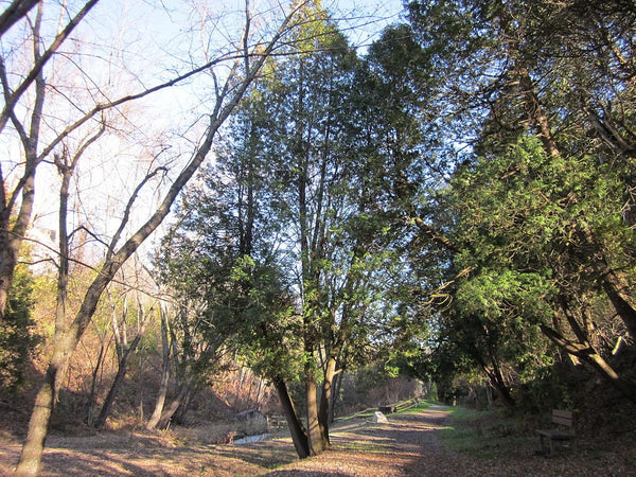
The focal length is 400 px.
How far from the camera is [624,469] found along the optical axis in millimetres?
6301

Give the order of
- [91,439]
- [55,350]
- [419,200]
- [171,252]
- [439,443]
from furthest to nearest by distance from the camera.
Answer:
[91,439], [439,443], [171,252], [419,200], [55,350]

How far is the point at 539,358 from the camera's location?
13891 millimetres

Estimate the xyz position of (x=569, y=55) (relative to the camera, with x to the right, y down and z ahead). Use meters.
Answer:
(4.10, -2.98, 6.51)

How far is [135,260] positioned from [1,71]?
553 inches

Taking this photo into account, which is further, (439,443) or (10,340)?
(10,340)

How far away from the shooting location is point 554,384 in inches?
521

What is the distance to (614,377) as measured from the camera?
854cm

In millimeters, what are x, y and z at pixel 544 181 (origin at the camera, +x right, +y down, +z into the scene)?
(4114, -1031, 7258)

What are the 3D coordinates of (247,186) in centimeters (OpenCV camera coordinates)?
(-202, -150, 1142)

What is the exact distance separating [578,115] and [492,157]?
1.83 metres

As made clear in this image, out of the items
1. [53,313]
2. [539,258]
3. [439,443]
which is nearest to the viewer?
[539,258]

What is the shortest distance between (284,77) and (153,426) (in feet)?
57.3

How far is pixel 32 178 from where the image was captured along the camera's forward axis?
6352 millimetres

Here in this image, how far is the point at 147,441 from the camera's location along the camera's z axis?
1675cm

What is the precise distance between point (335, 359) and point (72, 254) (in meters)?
7.40

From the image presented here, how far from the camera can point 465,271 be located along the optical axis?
25.2 feet

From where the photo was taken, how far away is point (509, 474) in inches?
288

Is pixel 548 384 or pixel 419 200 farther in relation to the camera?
pixel 548 384

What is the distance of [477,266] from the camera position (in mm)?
7570

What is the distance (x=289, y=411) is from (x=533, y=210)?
8.71 meters

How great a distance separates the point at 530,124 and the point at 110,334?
26.8 meters

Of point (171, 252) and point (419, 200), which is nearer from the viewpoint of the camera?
point (419, 200)
